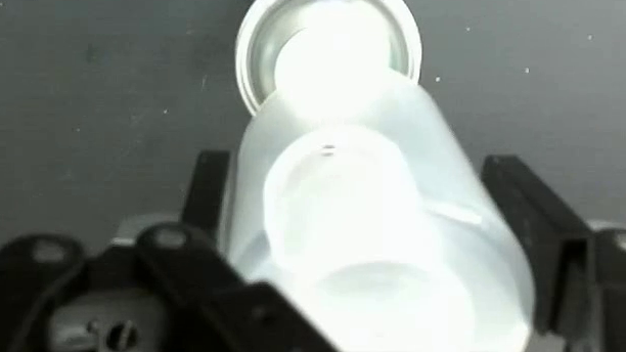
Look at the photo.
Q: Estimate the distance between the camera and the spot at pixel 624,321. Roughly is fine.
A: Maybe 10 centimeters.
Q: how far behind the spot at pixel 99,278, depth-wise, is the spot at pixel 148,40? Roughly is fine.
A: By about 29 centimeters.
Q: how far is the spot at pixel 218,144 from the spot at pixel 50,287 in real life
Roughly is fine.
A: Around 33 centimeters.
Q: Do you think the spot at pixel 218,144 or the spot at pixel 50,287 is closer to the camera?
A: The spot at pixel 50,287 sits closer.
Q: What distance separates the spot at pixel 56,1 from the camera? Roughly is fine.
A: Somewhere near 40 centimeters.
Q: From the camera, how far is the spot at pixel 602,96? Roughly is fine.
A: Its depth is about 42 centimeters.
